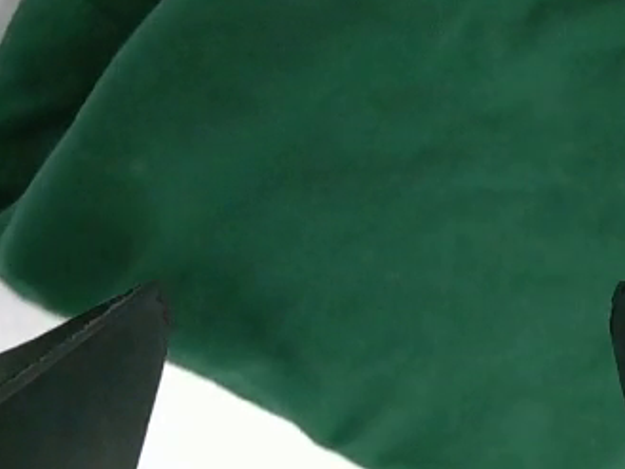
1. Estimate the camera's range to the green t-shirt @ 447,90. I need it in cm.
19.1 cm
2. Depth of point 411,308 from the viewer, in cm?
20.9 cm
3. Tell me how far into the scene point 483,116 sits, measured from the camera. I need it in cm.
19.9 cm
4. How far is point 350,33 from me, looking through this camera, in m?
0.168 m
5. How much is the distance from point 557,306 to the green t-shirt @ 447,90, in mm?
73 mm
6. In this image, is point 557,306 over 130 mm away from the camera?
yes
